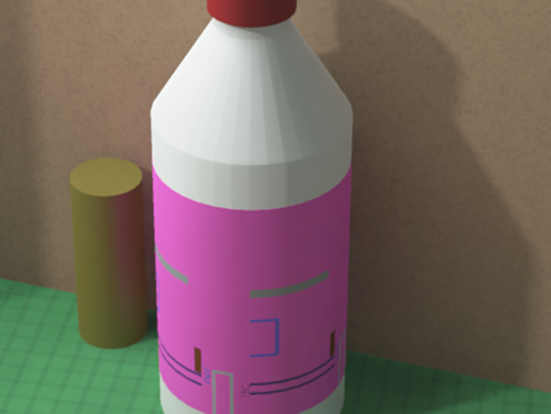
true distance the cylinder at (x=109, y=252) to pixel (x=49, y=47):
8.0 cm
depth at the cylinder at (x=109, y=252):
74.5 cm
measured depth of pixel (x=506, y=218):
71.4 cm
